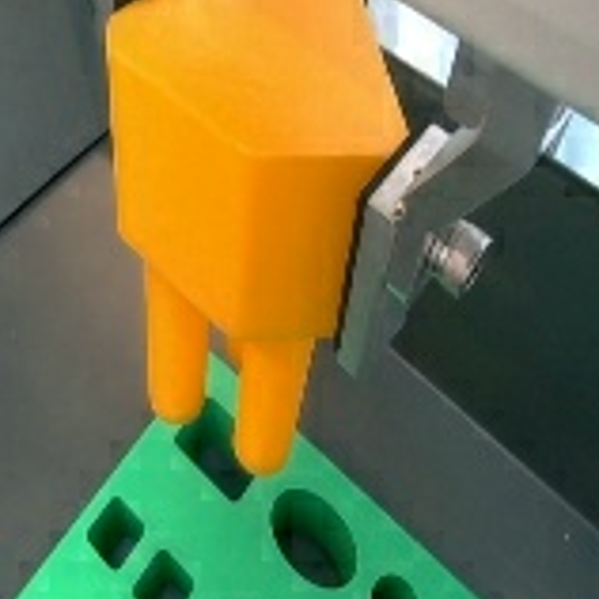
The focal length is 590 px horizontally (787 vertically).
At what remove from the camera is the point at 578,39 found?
0.07m

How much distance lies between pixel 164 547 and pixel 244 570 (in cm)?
4.8

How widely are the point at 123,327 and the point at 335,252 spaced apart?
366mm

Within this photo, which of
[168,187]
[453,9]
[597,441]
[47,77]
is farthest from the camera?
[47,77]

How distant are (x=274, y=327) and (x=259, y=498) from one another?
0.23 m

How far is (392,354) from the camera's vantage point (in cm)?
47.5

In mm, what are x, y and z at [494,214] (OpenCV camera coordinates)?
(114, -37, 371)

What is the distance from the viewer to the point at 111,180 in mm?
535

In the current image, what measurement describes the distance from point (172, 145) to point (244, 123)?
18mm

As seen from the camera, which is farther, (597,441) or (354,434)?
(354,434)

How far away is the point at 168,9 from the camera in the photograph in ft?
0.45

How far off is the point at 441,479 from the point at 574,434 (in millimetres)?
86

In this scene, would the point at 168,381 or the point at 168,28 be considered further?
the point at 168,381

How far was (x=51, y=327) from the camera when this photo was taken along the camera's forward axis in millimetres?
454

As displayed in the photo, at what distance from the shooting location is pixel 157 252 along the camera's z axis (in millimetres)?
144

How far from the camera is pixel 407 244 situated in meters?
0.12

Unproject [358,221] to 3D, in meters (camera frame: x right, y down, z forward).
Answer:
(0.011, -0.011, 0.119)

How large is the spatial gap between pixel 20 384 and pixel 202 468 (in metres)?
0.15

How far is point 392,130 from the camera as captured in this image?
0.12 m

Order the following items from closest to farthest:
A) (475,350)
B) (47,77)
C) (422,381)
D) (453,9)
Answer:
(453,9) → (475,350) → (422,381) → (47,77)

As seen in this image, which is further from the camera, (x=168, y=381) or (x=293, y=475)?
(x=293, y=475)

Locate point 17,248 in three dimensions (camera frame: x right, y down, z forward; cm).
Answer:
(-24.4, -3.4, 48.8)

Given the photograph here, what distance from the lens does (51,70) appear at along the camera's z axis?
0.52 metres
